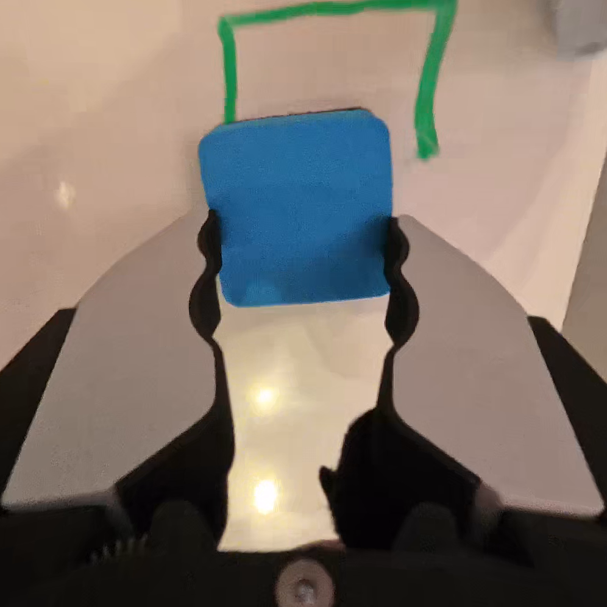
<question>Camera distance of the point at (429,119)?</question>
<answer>around 14 centimetres</answer>
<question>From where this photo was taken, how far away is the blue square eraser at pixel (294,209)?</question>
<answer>around 13 centimetres</answer>
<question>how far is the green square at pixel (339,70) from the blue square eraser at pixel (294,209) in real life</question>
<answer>around 4 centimetres</answer>
